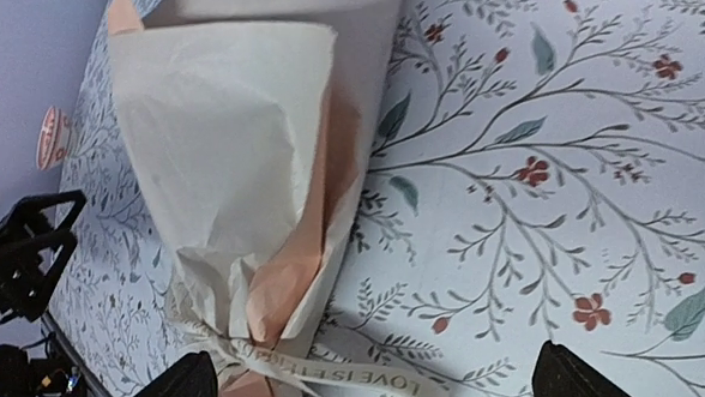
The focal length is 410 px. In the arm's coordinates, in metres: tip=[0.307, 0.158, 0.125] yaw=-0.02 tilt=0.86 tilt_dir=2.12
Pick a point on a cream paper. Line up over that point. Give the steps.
Cream paper: at (224, 98)
Going straight down, the gripper lands at: (499, 318)
Gap right in the image: about -0.115 m
Gap up in the image: about 0.119 m
Image right, in the arm's axes = (cos(yaw), sin(yaw)) = (cos(-0.02), sin(-0.02)) = (1.000, -0.020)
Image up, in the arm's axes = (-sin(yaw), cos(yaw)) = (0.020, 1.000)
Move = gap right * image right + gap up * image up = -0.115 * (1.000, -0.020) + 0.119 * (0.020, 1.000) = (-0.113, 0.121) m
New position = tip + move = (0.307, 0.158) + (-0.113, 0.121) = (0.194, 0.279) m
Length of the move = sqrt((-0.113)^2 + 0.121^2) = 0.166 m
Lined up before the move (within 0.02 m)? 0.166 >= 0.02, so no
